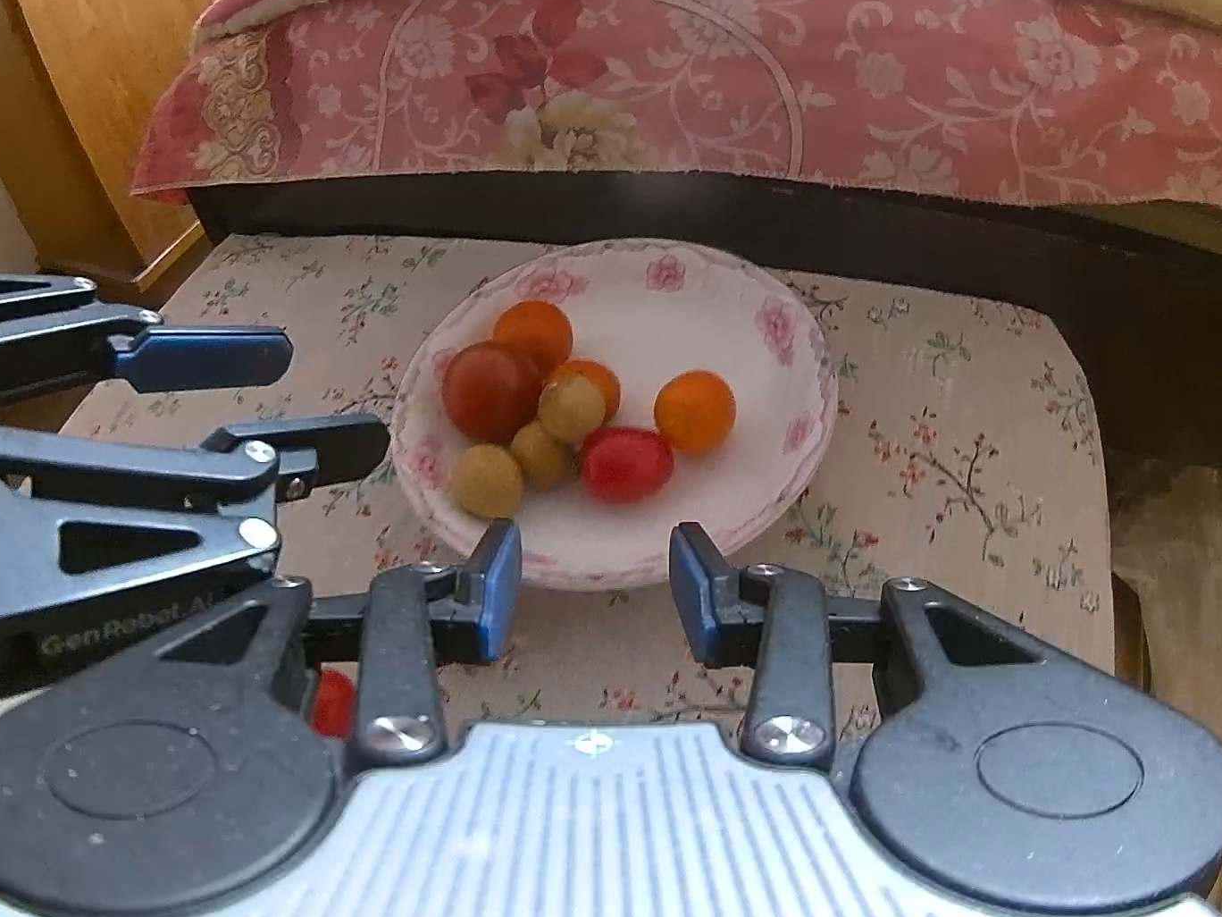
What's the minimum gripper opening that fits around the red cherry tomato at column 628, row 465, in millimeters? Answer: 36 mm
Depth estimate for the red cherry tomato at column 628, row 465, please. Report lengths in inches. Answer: Roughly 9.7 in.
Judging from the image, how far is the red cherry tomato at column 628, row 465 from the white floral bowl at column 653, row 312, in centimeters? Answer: I'd say 9.9 cm.
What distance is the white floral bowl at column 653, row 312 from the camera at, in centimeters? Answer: 31.9 cm, roughly.
